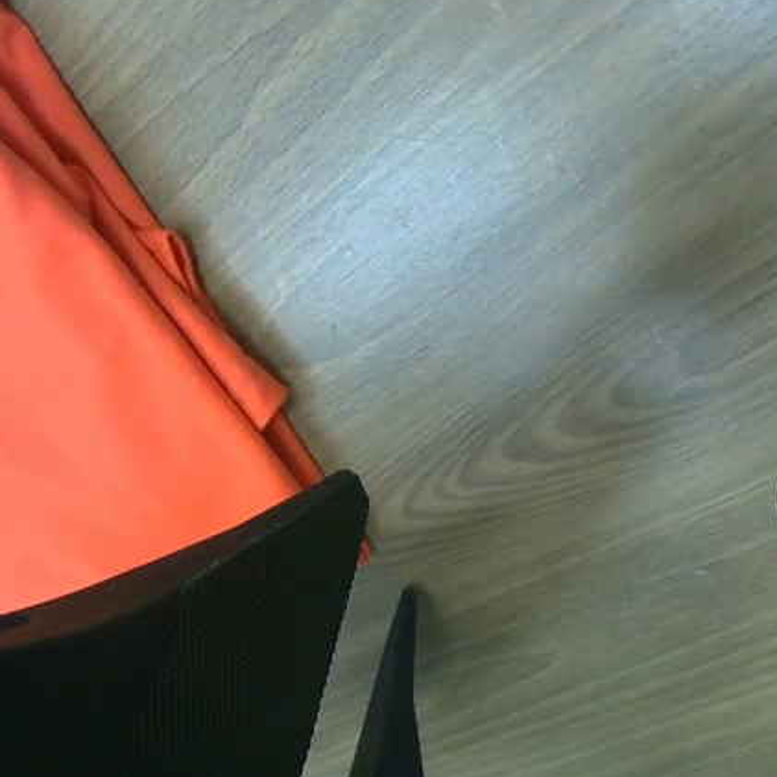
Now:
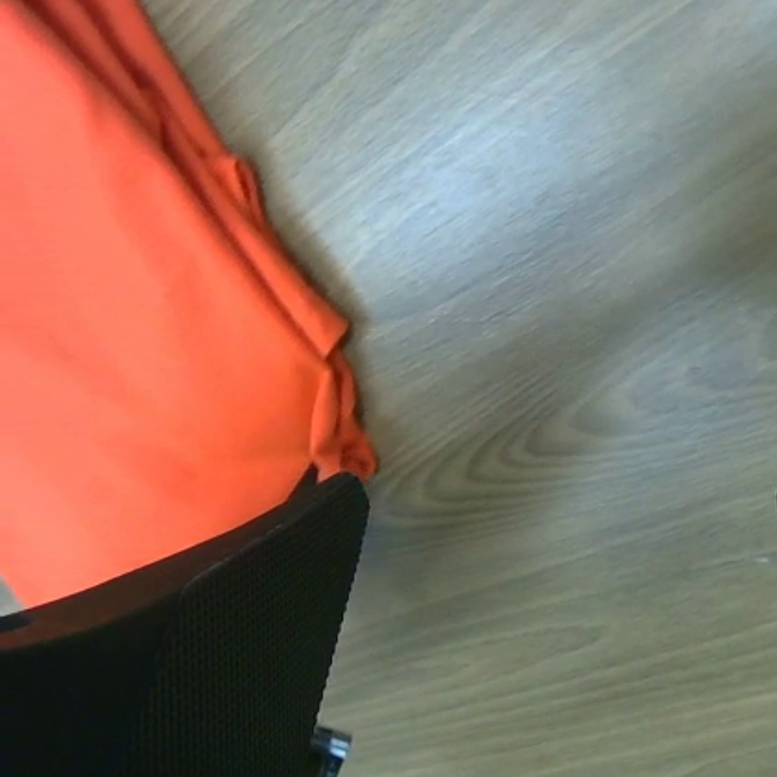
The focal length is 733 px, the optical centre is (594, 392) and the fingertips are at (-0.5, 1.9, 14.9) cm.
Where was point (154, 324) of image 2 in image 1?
[82, 392]
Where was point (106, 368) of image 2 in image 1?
[35, 442]
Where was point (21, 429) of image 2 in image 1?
out of view
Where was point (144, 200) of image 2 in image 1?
[73, 275]
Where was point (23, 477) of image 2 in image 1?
out of view
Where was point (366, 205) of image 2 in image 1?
[281, 252]
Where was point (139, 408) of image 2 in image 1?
[72, 481]
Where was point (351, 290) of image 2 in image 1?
[274, 335]
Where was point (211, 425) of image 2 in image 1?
[147, 491]
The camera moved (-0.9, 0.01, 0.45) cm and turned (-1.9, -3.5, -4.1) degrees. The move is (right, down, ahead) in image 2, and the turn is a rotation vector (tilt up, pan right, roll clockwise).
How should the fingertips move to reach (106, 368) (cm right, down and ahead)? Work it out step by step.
Match in image 1: (35, 442)
Lens distortion: too large to triangulate
Depth by eye ≈ 24.8 cm
Right of the camera ≈ -16.8 cm
Down from the camera ≈ -0.9 cm
Offset = (right, down, depth) - fingertips = (-16.8, -0.9, 24.8) - (-0.5, 1.9, 14.9) = (-16.3, -2.8, 9.9) cm
Would the fingertips close on that exact spot? no
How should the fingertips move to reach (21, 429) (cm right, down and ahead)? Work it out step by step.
Match in image 1: out of view, so can't triangulate
Depth by eye ≈ 27.0 cm
Right of the camera ≈ -21.5 cm
Down from the camera ≈ 1.4 cm
Offset = (right, down, depth) - fingertips = (-21.5, 1.4, 27.0) - (-0.5, 1.9, 14.9) = (-21.0, -0.5, 12.1) cm
Would the fingertips close on that exact spot? no
